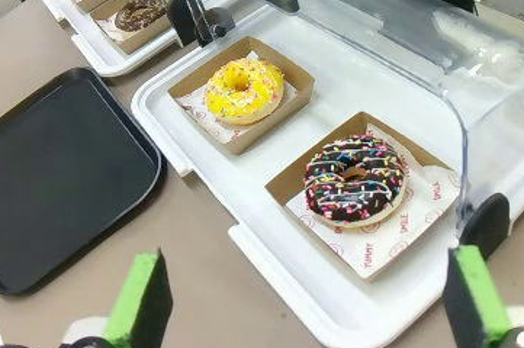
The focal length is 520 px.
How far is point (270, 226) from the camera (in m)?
0.483
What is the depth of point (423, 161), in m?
0.470
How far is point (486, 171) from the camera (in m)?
0.345
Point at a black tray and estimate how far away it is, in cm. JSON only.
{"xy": [55, 174], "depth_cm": 63.0}
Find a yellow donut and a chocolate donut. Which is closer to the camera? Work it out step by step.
Yellow donut: at (246, 89), depth ≈ 60.8 cm
Chocolate donut: at (354, 179), depth ≈ 45.8 cm
Depths: 45.8 < 60.8
Closer: chocolate donut
